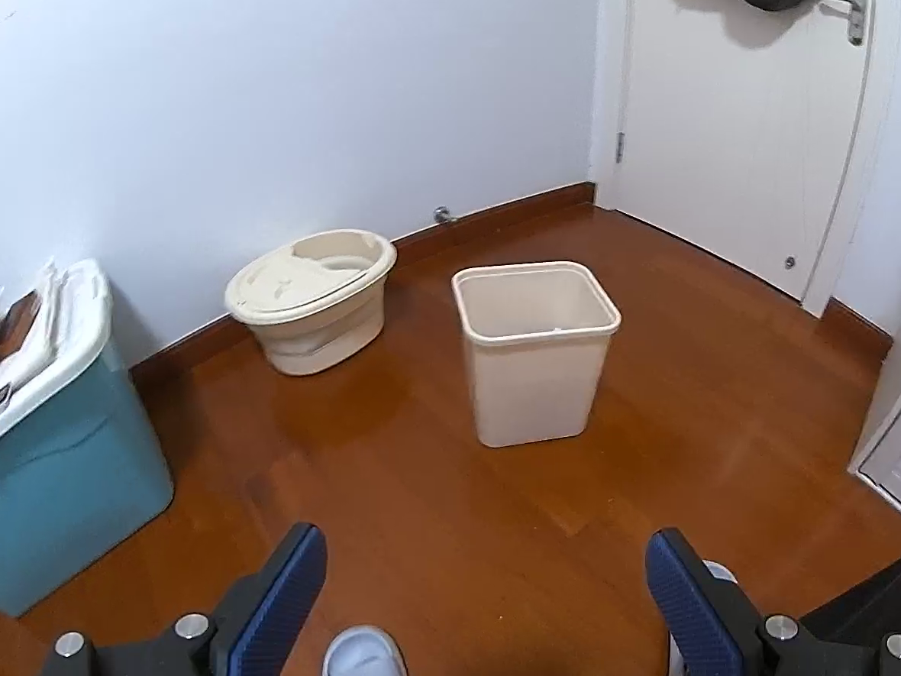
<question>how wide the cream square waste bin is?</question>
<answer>~9 inches.</answer>
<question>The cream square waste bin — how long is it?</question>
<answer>~13 inches.</answer>
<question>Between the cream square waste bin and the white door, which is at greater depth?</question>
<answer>The white door.</answer>
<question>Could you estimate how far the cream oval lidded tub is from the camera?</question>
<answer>~34 inches.</answer>
